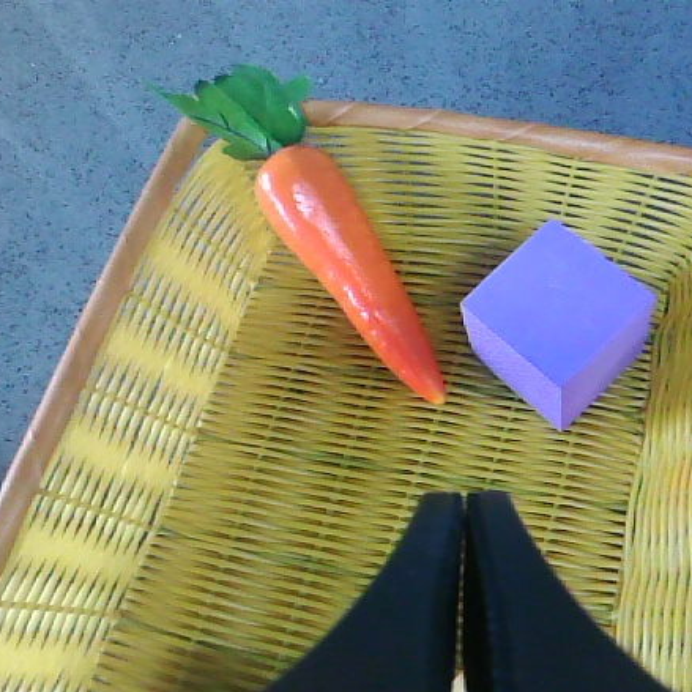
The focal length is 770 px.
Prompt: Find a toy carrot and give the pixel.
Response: (346, 260)

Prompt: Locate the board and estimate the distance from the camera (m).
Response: The camera can't see the board from here.

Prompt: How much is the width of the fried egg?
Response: There isn't a fried egg in this view.

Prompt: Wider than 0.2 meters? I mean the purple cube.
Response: No.

